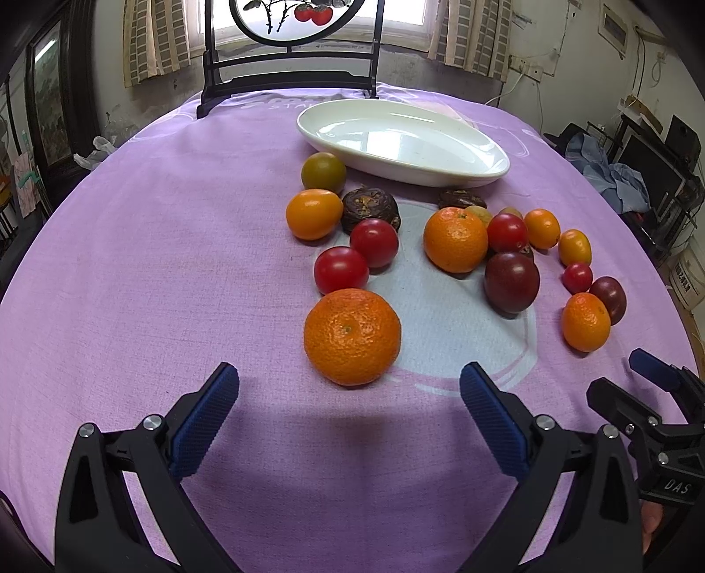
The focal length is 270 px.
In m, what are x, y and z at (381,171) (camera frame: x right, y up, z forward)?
(0.028, 0.100, 0.212)

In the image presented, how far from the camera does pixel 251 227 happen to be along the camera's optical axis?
192 millimetres

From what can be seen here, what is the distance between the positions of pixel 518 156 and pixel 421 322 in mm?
388

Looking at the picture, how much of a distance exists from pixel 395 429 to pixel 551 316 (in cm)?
14.4

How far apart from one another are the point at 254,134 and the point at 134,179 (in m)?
0.17

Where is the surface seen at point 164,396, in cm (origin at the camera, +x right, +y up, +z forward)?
(-9.8, -5.6, 11.1)

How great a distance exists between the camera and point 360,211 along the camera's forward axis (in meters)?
0.18

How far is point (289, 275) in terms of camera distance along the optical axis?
6.55 inches

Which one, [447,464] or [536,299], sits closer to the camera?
[447,464]

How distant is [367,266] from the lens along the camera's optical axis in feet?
0.50

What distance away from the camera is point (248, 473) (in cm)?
9.6

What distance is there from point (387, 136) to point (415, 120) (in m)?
0.09

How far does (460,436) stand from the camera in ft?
0.36

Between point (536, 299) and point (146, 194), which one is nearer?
point (536, 299)

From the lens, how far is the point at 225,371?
100mm

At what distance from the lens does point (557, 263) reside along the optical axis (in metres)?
0.20

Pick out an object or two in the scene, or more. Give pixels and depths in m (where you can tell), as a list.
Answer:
- big tangerine (351, 337): 0.110 m
- white oval plate (485, 170)
- purple tablecloth (154, 265): 0.163 m

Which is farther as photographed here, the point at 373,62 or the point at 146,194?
the point at 373,62
